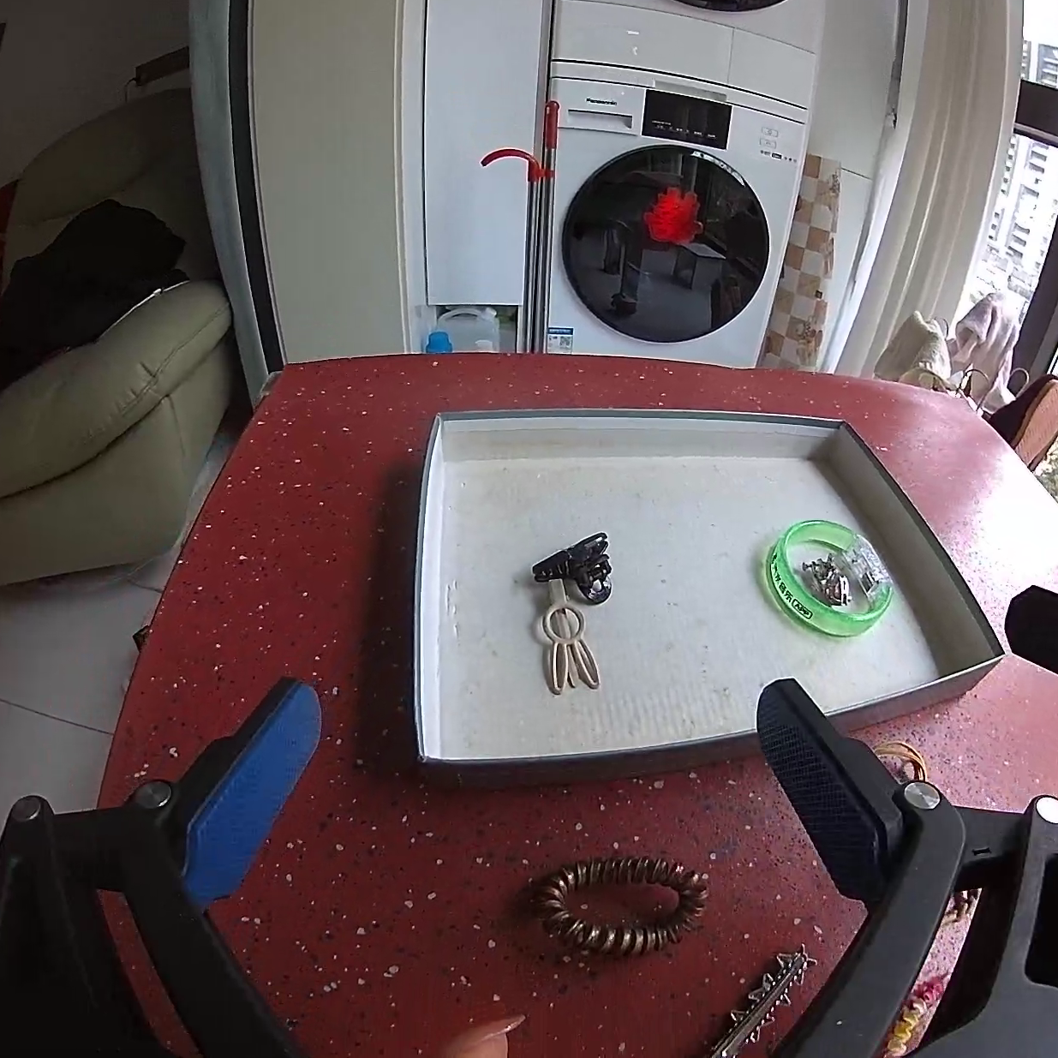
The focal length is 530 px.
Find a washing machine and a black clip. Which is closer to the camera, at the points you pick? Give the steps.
Washing machine: at (677, 178), depth ≈ 94.4 cm
Black clip: at (586, 564), depth ≈ 25.0 cm
Depths: 25.0 < 94.4
Closer to the camera: black clip
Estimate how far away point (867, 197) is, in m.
1.065
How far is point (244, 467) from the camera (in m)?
0.326
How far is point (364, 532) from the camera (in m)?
0.289
